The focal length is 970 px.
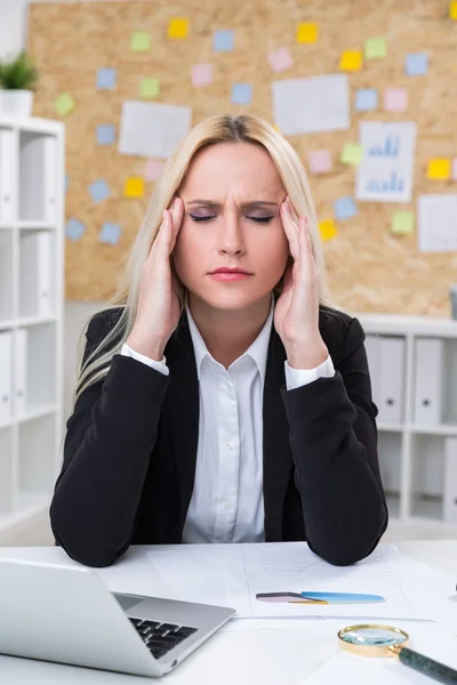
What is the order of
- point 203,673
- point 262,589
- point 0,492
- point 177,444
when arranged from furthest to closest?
point 0,492, point 177,444, point 262,589, point 203,673

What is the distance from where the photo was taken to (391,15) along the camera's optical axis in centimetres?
385

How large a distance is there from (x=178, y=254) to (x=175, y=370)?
197 mm

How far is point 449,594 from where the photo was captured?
4.18 ft

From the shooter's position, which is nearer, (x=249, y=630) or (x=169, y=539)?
(x=249, y=630)

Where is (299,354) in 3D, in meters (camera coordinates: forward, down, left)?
(1.50, 0.02, -0.11)

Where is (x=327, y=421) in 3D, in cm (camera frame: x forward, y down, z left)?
(142, 12, -15)

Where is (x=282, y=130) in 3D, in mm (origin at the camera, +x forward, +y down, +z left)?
(3984, -873, -224)

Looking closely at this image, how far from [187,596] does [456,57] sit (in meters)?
3.09

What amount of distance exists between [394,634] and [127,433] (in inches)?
20.0

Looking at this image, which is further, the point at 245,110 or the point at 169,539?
the point at 245,110

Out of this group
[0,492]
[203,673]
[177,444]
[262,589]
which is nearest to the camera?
[203,673]

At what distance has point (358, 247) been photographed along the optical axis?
13.0 feet

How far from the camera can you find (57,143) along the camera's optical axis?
3.91 metres

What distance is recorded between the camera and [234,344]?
1.72 meters

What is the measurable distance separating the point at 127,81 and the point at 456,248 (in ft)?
5.16

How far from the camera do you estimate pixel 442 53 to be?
3824 millimetres

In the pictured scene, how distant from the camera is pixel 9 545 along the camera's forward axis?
3410 mm

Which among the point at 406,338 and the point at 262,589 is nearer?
the point at 262,589

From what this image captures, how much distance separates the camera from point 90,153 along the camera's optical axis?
4219 mm

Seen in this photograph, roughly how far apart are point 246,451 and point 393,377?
2246 mm

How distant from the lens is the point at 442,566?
1413mm

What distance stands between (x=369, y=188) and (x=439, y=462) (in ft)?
3.83
